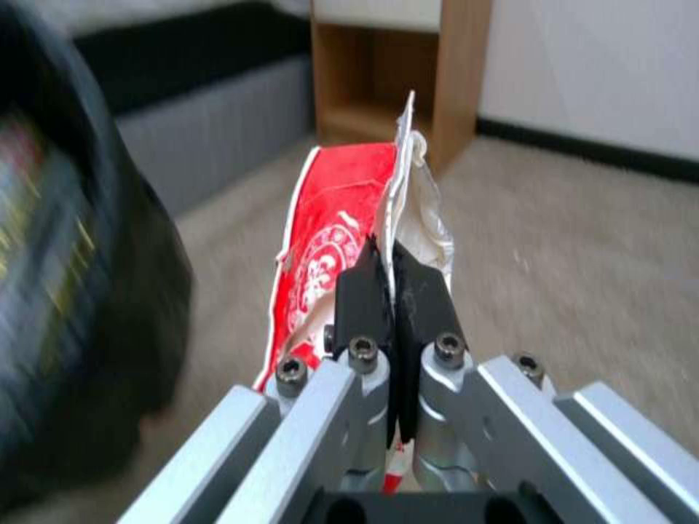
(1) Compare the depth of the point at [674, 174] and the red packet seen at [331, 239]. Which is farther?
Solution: point at [674, 174]
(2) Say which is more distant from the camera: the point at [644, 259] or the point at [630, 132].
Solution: point at [630, 132]
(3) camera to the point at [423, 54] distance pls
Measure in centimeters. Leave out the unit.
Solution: 113.2
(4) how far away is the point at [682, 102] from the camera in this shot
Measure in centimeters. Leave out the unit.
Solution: 82.6
